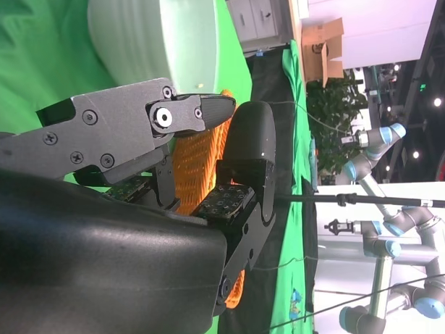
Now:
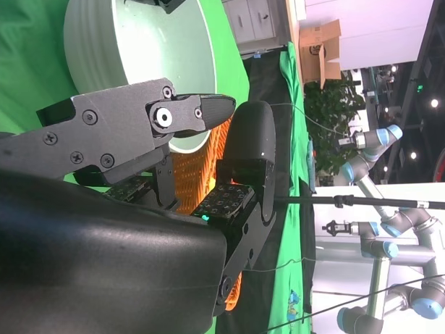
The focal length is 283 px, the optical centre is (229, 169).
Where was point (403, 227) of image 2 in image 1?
[406, 227]
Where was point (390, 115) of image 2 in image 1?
[392, 114]
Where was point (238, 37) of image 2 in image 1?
[240, 35]
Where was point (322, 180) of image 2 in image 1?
[324, 179]
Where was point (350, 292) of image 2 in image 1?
[352, 291]
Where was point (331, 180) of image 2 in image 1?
[332, 179]
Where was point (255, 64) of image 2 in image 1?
[258, 62]
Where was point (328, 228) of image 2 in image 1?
[330, 227]
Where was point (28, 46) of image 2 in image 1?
[31, 39]
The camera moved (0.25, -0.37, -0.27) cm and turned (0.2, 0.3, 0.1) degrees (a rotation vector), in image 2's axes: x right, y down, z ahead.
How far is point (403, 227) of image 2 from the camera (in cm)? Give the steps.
In image 1: (406, 227)
Lens distortion: small
Without the rotation = (406, 227) rotated by (-0.2, -0.3, -0.1) degrees = (404, 228)
Parallax in x = 404 - 403 = 1 px, too small to triangulate
Estimated depth ≈ 157.0 cm
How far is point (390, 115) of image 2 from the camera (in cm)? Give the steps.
In image 1: (392, 114)
Lens distortion: small
Without the rotation = (392, 114) rotated by (-0.2, -0.3, -0.1) degrees = (390, 115)
Parallax in x = 390 - 390 = 0 px, too small to triangulate
Estimated depth ≈ 520.8 cm
